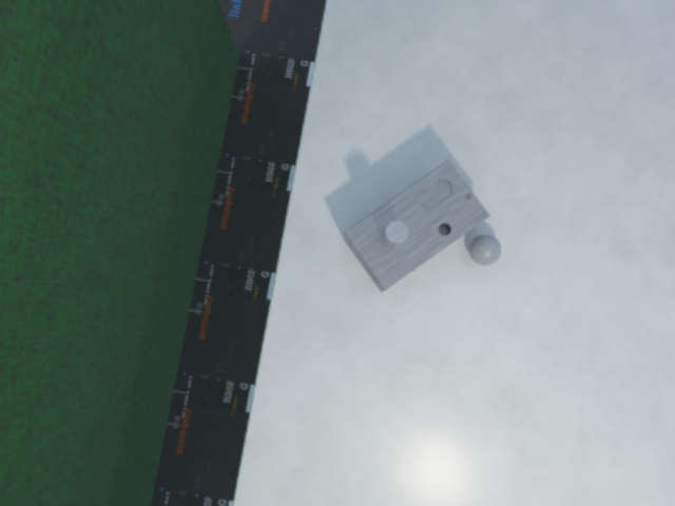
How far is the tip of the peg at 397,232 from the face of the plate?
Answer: ~2.3 in
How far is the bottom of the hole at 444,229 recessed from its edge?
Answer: ~0.9 in
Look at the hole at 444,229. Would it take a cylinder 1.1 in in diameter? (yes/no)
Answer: No
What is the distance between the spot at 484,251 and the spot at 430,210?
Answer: ~3.7 in
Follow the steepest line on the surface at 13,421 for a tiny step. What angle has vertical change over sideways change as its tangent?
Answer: ~90°
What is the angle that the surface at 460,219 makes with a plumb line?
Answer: ~90°
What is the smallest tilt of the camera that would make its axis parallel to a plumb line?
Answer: ~6°
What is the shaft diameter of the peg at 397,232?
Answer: ~1.0 in
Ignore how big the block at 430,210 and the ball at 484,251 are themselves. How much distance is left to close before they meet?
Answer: ~0.5 in
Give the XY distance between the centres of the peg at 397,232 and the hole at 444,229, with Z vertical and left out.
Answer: ~2.7 in
